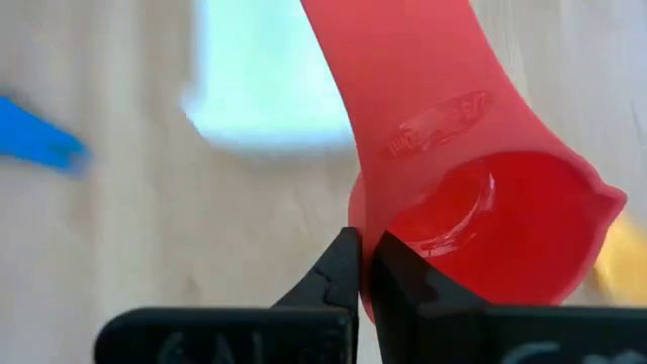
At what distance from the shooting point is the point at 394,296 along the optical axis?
6.8 cm

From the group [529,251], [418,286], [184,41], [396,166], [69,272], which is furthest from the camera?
[184,41]

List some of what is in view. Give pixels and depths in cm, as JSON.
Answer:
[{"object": "red cup", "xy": [475, 218], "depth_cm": 13.3}]

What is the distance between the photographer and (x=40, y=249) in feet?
0.839

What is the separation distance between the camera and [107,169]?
26.8 cm

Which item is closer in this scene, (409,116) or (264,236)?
(409,116)

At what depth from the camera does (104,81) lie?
0.920 feet

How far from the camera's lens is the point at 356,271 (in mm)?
72

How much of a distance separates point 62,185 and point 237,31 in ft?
0.641

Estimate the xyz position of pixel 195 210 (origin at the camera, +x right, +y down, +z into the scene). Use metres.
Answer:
(-0.106, 0.022, 0.266)

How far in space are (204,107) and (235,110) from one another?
0.026 metres

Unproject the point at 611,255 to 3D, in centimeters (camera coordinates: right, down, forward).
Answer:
(22.2, 5.5, 25.1)

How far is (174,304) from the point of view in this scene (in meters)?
0.253

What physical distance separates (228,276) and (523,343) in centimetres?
25.0

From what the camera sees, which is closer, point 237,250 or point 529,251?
point 529,251

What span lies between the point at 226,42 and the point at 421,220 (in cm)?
24.6

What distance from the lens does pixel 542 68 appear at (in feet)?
0.986

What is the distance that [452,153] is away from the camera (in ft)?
0.327
